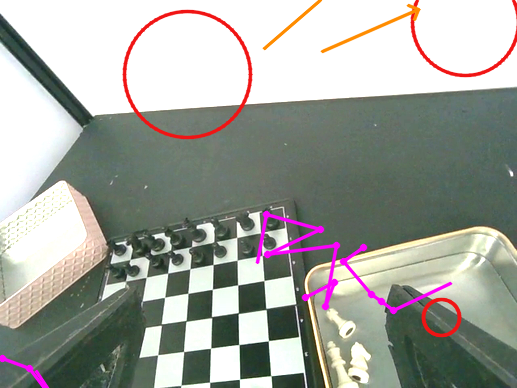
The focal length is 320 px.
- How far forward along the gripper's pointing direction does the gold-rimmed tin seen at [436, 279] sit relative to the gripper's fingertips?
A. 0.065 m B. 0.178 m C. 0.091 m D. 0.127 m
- B.
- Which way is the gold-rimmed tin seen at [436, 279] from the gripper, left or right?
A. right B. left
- A.
